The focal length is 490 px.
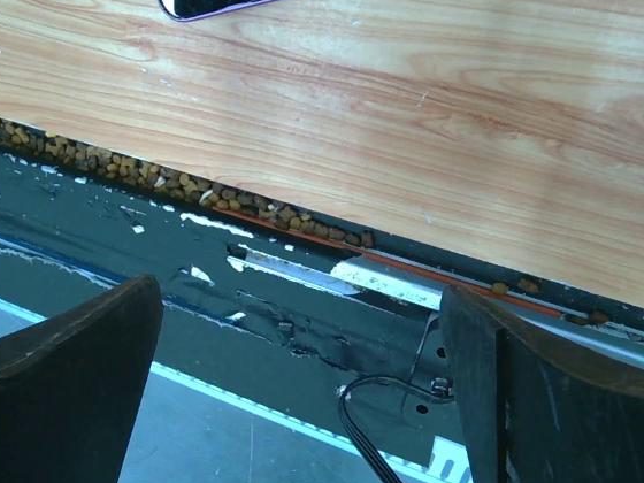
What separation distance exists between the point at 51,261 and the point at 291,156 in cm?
19.0

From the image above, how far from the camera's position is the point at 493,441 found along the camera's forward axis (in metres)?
0.10

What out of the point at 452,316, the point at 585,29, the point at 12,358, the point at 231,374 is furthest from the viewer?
the point at 231,374

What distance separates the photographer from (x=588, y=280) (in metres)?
0.20

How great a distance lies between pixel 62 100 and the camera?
25.5 centimetres

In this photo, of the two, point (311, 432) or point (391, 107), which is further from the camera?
point (311, 432)

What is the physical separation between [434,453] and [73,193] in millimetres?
255

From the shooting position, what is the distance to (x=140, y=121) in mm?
244

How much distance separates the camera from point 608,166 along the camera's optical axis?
18.3 centimetres

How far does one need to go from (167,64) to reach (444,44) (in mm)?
125

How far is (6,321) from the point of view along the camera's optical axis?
36.2 centimetres

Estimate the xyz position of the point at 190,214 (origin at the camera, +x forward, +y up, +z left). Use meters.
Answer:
(0.263, 0.015, 0.070)

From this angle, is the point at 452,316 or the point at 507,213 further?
the point at 507,213

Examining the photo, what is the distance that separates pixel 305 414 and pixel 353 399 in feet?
0.12

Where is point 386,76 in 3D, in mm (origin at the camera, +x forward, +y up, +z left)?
(195, 66, -26)

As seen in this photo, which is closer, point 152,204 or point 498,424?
point 498,424

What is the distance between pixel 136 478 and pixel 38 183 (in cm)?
25.5

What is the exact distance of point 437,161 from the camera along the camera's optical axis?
204 mm

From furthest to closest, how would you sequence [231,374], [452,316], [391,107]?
[231,374]
[391,107]
[452,316]

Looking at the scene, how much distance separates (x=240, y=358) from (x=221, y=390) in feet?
0.12

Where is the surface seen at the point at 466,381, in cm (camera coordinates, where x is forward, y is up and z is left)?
(12.2, -3.4, -3.5)

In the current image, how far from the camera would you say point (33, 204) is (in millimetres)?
299

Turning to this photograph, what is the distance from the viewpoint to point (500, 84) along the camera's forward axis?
0.18m
